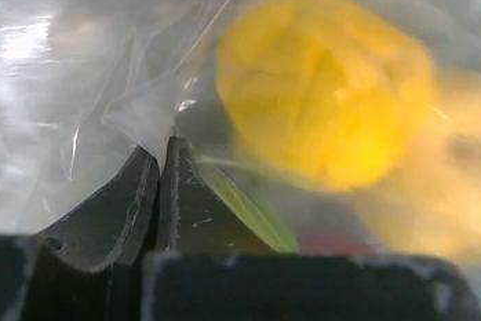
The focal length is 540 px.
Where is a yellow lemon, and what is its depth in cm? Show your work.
Pixel: (324, 87)
Endpoints: (270, 165), (365, 8)
Span in pixels = sqrt((365 - 270)^2 + (165 - 8)^2) = 184 px
Real span: about 7.2 cm
Distance = focal length * real span / span in pixels = 540 * 7.2 / 184 = 21.1 cm
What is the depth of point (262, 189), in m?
0.241
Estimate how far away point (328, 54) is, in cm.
19.7
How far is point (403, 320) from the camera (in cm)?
3.1
